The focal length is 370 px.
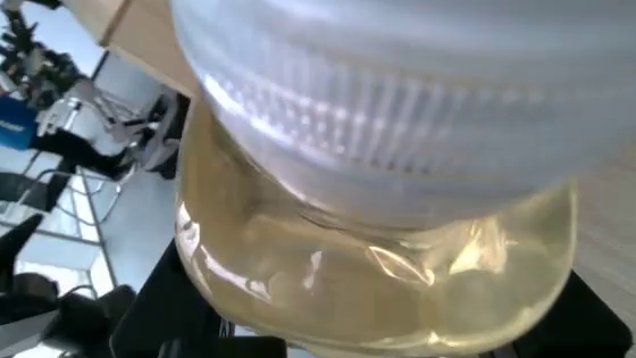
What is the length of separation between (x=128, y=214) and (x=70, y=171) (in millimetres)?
591

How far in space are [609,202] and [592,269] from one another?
0.212 ft

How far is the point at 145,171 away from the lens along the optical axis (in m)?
2.409

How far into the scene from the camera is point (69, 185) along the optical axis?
278.7cm

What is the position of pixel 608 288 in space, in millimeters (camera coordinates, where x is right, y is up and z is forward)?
(252, -95, 328)

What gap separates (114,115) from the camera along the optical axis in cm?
228.8

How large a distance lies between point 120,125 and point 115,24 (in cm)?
162.8

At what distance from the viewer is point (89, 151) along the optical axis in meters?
2.529

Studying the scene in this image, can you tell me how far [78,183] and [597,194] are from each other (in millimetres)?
3253

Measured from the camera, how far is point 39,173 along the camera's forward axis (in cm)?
254.7

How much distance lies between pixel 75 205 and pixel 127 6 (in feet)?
8.095

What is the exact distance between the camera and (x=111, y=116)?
2.286 meters

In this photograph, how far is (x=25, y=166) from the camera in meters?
2.519

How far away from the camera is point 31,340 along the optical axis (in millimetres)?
500

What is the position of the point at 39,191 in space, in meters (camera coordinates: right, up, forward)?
(-1.960, -0.088, 2.539)

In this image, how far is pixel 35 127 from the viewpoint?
2.247 meters

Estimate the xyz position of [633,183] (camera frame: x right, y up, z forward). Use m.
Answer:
(0.285, -0.004, 0.343)
